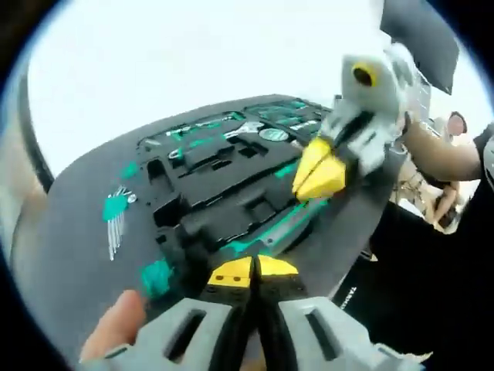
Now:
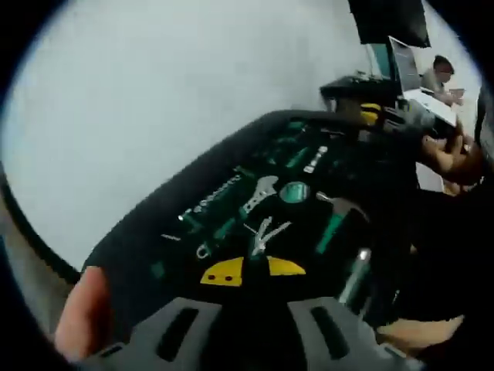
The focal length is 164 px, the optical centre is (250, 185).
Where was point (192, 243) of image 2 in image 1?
[169, 148]
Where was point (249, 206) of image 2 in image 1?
[229, 135]
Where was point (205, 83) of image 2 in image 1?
[233, 47]
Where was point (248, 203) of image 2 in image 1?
[229, 133]
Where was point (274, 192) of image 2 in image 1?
[256, 131]
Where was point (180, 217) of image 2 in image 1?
[168, 133]
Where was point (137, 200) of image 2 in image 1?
[134, 125]
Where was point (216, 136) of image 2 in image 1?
[225, 95]
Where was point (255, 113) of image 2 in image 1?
[268, 90]
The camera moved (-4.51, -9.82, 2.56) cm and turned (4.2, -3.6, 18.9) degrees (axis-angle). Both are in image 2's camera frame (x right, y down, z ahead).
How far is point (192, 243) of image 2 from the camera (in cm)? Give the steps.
In image 1: (169, 148)
Lens distortion: too large to triangulate
Estimated depth ~ 25.8 cm
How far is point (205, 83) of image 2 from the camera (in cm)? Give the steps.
In image 1: (233, 47)
Lens distortion: too large to triangulate
Estimated depth ~ 53.8 cm
